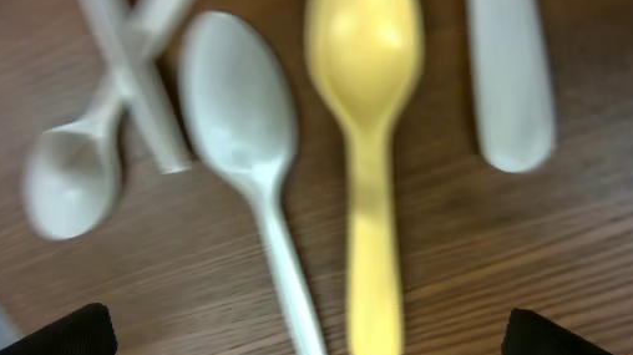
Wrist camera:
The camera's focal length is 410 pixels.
The direct distance between the surface at (614, 47) and the surface at (202, 138) works out to 138 millimetres.
The real-world distance between the surface at (520, 52) and the surface at (360, 242) is approximately 83 millimetres.
In the real scene, the surface at (28, 115) and the surface at (3, 290) are separated by 94 millimetres, point to point.
